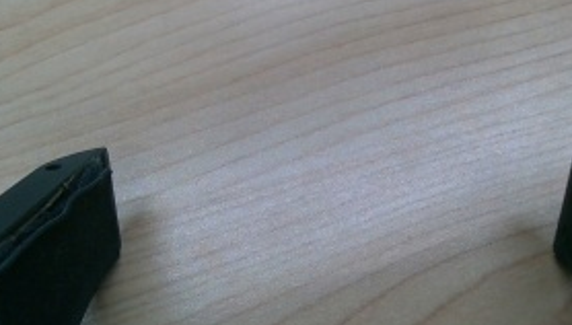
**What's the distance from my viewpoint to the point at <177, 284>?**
9.6 centimetres

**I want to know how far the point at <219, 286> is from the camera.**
9.6 centimetres

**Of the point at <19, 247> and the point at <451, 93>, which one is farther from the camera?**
the point at <451, 93>

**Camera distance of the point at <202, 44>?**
12.0 centimetres

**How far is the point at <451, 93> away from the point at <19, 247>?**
9.8 centimetres

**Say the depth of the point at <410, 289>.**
9.5 centimetres

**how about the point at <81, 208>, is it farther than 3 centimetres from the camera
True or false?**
true

